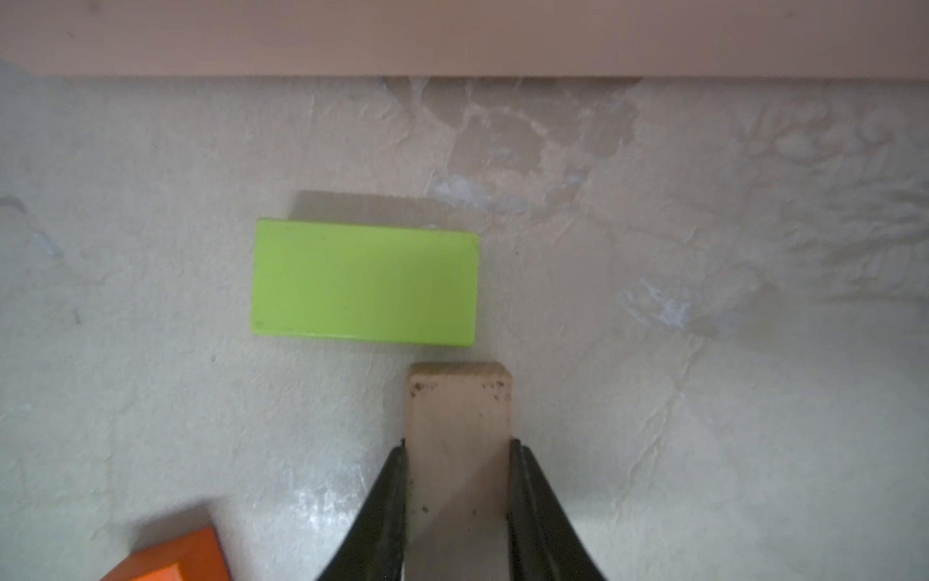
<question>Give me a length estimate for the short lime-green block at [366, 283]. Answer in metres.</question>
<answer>0.060 m.</answer>
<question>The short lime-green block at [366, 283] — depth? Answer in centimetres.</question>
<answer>8.8 cm.</answer>
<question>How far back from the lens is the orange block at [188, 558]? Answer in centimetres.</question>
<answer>9.5 cm.</answer>
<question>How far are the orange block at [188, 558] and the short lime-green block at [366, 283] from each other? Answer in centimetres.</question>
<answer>9.2 cm.</answer>
